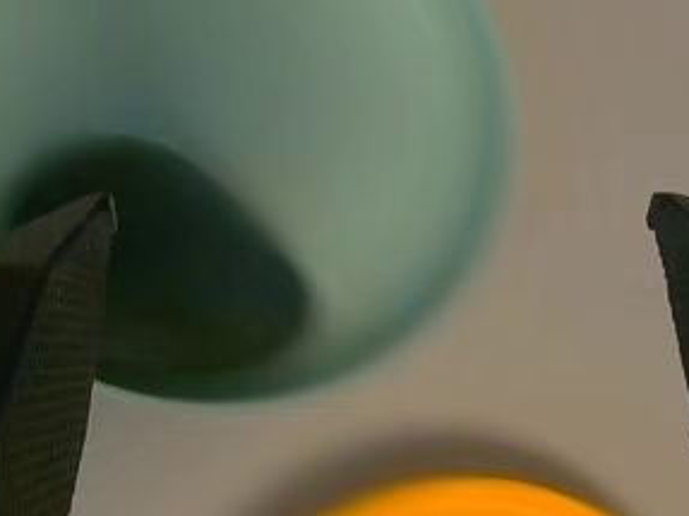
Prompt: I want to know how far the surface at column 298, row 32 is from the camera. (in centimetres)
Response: Around 30.8 centimetres

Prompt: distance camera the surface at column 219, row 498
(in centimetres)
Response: Around 27.9 centimetres

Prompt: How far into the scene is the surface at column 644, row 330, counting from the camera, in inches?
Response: Around 13.7 inches

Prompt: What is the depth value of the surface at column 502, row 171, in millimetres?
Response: Around 319 millimetres

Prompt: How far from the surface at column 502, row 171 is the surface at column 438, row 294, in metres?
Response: Around 0.052 metres

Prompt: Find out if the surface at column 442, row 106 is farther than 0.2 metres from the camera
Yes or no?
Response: Yes

